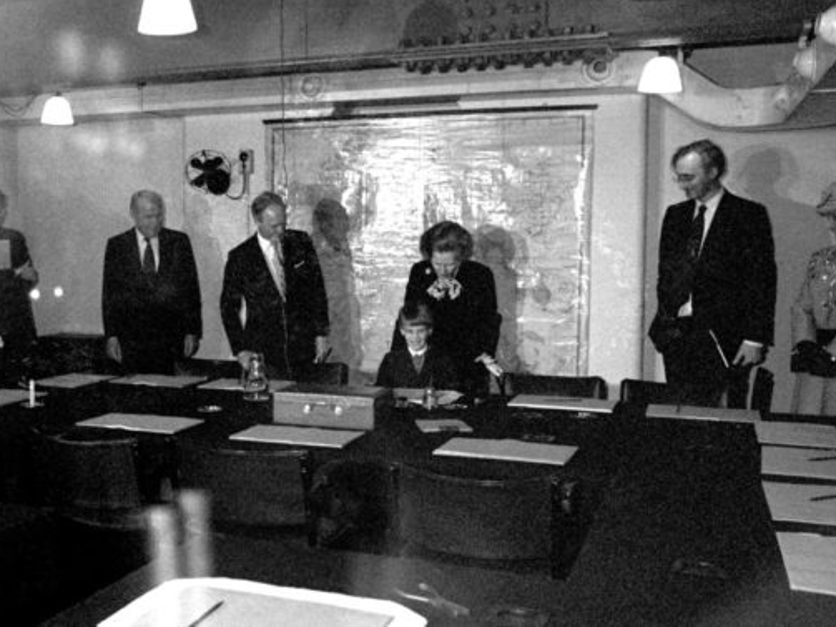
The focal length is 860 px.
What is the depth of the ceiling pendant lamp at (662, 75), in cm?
380.5
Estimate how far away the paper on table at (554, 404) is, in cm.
306.1
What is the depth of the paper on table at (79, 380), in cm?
345.9
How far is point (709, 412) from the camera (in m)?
2.889
